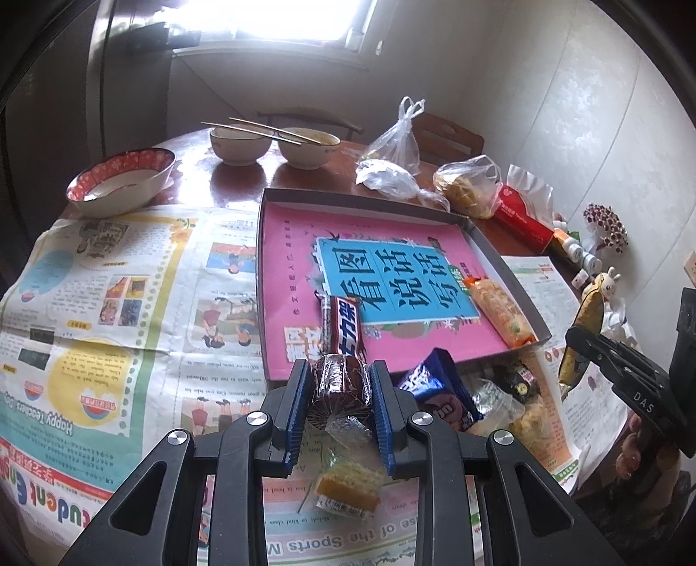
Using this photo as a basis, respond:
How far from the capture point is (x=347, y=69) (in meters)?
0.911

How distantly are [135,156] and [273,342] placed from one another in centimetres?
39.2

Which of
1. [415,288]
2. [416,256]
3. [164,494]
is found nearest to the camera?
[164,494]

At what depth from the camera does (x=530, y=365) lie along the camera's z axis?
0.847ft

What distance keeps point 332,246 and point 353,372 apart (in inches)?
7.67

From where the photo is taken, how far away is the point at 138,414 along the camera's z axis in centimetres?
13.0

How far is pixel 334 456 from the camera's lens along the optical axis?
0.137 m

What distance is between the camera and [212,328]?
0.639 ft

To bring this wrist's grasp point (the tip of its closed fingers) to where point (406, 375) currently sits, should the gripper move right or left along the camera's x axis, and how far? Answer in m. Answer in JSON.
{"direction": "right", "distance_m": 0.041}

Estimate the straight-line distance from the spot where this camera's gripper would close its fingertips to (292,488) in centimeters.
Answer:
8.9

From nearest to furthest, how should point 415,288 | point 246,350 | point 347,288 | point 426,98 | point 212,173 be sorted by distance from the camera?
point 246,350 → point 347,288 → point 415,288 → point 212,173 → point 426,98

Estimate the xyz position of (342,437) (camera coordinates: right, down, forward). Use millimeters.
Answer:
(0, 55, 96)

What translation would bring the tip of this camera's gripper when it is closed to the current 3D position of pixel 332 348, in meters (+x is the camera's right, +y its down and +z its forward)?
(-0.007, -0.001, 0.048)

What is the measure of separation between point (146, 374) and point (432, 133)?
1.340 metres

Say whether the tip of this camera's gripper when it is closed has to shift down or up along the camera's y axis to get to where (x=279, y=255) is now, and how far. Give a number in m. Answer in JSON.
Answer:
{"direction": "up", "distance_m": 0.076}

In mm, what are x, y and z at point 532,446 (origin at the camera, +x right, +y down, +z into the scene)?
(170, 133, 169)

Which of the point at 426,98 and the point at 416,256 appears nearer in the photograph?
the point at 416,256

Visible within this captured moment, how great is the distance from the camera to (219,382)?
169 millimetres

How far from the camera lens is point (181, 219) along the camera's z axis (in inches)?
10.63

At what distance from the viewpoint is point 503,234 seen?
0.500 metres

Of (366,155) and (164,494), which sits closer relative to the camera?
(164,494)

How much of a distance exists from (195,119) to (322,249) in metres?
1.210

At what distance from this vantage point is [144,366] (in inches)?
6.07

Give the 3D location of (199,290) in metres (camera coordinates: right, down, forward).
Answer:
(-0.126, -0.007, 0.213)

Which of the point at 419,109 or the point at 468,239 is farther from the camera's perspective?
the point at 419,109

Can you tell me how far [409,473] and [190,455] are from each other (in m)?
0.066

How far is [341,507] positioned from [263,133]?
0.518 m
